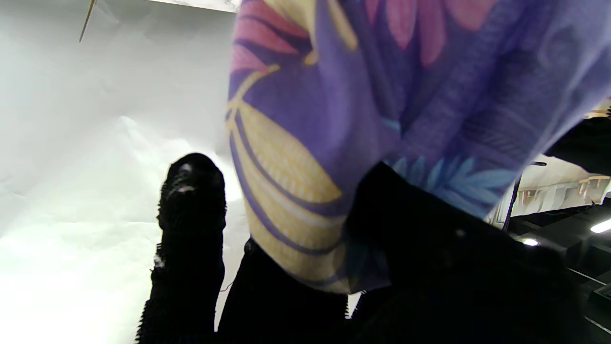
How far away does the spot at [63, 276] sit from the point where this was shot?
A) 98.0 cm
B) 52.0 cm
B) 52.0 cm
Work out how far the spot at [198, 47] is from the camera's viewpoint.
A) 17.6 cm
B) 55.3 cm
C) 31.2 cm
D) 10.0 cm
B) 55.3 cm
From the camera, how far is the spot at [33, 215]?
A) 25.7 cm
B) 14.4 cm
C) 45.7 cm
C) 45.7 cm
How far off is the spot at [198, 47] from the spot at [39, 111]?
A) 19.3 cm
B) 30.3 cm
B) 30.3 cm
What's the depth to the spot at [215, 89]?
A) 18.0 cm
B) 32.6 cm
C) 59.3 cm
C) 59.3 cm
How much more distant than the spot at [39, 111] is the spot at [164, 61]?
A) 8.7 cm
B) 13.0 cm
A) 8.7 cm
